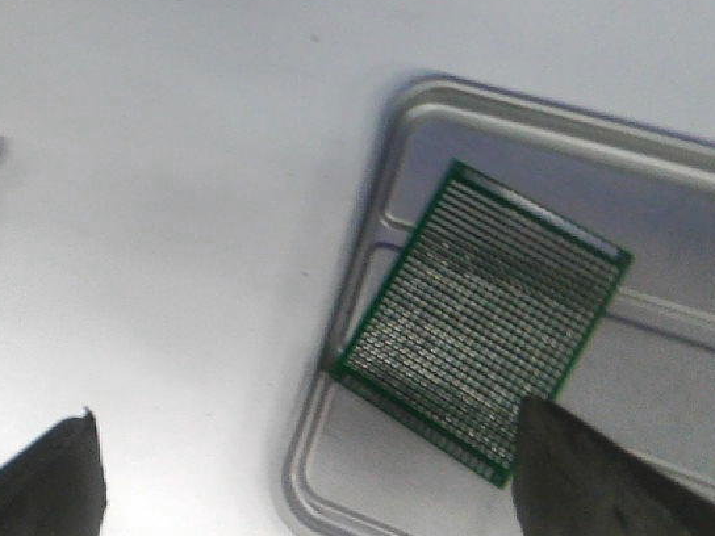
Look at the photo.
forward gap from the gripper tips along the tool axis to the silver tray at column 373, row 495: 63 millimeters
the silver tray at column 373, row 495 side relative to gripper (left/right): Right
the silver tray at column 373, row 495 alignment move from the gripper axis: 20 millimeters right, then 59 millimeters down
